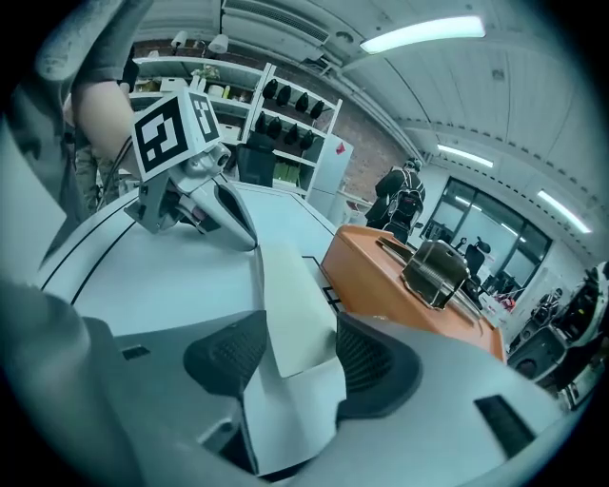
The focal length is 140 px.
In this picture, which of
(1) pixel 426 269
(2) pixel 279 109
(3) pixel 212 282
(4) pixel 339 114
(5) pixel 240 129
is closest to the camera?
(1) pixel 426 269

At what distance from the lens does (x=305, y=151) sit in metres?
2.085

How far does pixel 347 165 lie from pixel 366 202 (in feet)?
2.883

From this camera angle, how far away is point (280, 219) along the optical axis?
1.166 feet

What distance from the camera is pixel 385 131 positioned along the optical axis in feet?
8.716

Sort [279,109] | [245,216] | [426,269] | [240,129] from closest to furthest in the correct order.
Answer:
[426,269] < [245,216] < [240,129] < [279,109]

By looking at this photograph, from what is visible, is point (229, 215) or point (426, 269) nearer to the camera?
point (426, 269)

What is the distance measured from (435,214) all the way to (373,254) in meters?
5.145

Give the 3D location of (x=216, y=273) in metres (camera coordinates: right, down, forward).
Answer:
(-0.105, 0.038, 0.154)

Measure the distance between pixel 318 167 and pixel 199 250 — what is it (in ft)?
6.723

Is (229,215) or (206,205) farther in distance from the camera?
(229,215)

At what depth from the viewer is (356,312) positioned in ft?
0.486

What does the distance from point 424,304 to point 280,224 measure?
11.79 inches

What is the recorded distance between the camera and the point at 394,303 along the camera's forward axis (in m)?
0.111

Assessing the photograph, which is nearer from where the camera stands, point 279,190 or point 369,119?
point 279,190

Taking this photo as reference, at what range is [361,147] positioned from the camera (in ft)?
8.736

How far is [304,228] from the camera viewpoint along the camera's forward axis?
346 millimetres

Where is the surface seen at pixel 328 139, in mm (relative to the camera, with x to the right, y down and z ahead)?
(336, -1401, 1698)

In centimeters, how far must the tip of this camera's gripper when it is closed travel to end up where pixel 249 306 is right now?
5.6

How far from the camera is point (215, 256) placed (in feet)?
0.580

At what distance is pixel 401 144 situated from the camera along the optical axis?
2910 mm

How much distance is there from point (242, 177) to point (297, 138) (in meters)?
0.867

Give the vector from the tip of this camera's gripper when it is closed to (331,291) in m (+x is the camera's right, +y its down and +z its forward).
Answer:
(0.044, 0.014, 0.080)

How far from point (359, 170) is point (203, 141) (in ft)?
11.606

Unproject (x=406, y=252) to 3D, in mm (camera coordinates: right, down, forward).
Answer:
(135, 14, 165)

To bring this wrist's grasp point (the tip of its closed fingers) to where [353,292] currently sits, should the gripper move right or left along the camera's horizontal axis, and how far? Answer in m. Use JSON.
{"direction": "right", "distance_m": 0.065}
